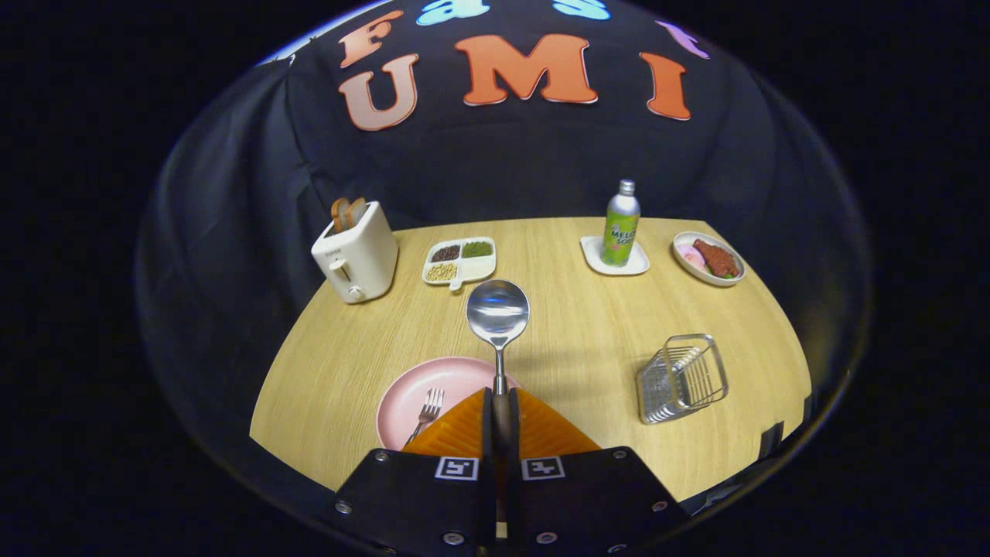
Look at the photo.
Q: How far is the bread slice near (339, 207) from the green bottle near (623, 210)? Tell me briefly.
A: Around 55.5 cm.
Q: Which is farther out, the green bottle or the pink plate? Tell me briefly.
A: Farther: the green bottle
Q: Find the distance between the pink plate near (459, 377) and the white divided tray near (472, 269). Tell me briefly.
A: Close to 26.8 cm.
